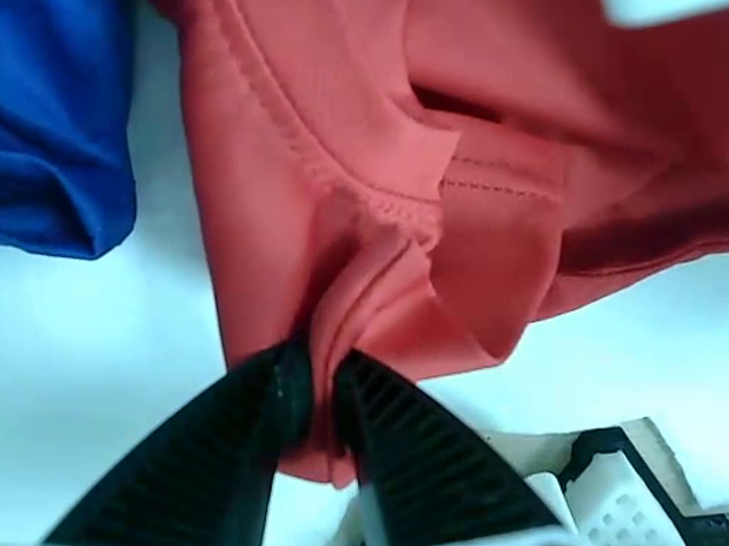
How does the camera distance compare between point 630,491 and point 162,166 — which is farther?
point 630,491

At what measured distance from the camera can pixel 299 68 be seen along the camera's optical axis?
0.431 feet

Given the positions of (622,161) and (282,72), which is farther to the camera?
(622,161)

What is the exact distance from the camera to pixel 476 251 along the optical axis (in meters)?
0.166

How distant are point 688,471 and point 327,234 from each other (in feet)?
0.562

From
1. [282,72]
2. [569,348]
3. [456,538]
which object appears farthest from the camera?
[569,348]

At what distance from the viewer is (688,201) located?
17.1cm

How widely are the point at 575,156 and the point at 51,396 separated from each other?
170 millimetres

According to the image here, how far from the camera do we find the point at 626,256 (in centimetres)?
17.0

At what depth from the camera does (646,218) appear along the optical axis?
0.563 feet

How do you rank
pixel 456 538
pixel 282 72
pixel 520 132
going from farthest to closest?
pixel 520 132
pixel 282 72
pixel 456 538

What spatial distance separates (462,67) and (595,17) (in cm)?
3.2

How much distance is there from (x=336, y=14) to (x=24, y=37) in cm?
6.3

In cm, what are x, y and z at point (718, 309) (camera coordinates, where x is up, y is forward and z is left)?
(-1.1, 19.7, -10.7)

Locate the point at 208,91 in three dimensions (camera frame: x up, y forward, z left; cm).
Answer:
(3.6, 12.7, 3.1)

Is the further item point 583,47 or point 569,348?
point 569,348

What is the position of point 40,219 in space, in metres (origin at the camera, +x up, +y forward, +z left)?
(0.011, 0.129, 0.066)

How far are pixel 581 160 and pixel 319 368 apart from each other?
8.6cm

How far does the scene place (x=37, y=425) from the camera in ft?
0.671

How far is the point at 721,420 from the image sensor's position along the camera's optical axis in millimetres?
219

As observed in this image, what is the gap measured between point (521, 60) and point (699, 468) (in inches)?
6.45

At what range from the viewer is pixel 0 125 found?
0.444 ft

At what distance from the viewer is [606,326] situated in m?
0.198
